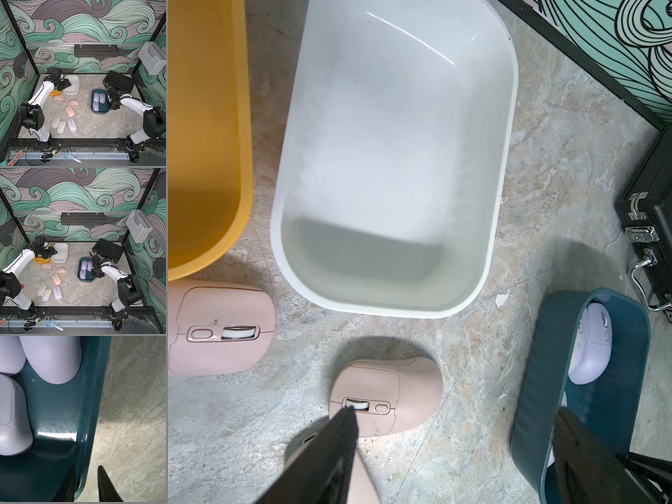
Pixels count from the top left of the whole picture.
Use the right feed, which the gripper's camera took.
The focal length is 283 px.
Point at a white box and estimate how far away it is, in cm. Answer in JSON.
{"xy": [382, 307], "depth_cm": 20.2}
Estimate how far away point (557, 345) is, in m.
0.324
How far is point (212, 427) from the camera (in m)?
0.208
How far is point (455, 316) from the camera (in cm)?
30.5
